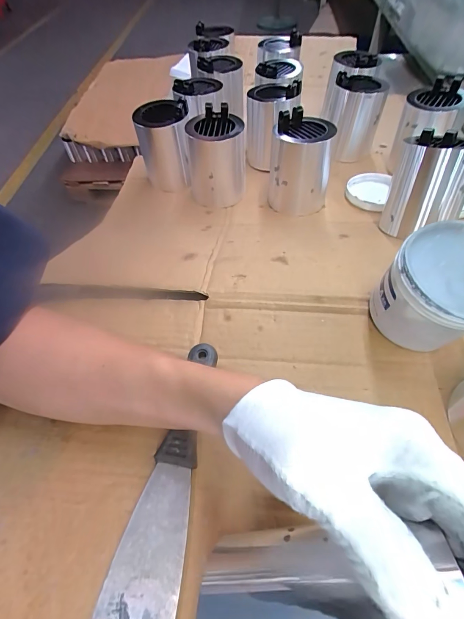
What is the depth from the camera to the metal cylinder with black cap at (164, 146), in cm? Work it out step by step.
Edges: (161, 99), (162, 190)
Real span across the line of sight: about 15.1 cm
Span in the image = sqrt((162 - 161)^2 + (190 - 99)^2) = 91 px
Focal length: about 310 px
Depth = focal length * real span / span in the image = 310 * 15.1 / 91 = 51.4 cm
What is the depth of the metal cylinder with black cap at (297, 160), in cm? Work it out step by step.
Edges: (302, 106), (284, 214)
Real span across the line of sight: about 16.1 cm
Span in the image = sqrt((302 - 284)^2 + (214 - 106)^2) = 109 px
Depth = focal length * real span / span in the image = 310 * 16.1 / 109 = 45.8 cm
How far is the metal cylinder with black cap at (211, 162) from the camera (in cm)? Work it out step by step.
Edges: (208, 104), (217, 208)
Real span across the line of sight: about 16.2 cm
Span in the image = sqrt((217 - 208)^2 + (208 - 104)^2) = 104 px
Depth = focal length * real span / span in the image = 310 * 16.2 / 104 = 48.3 cm
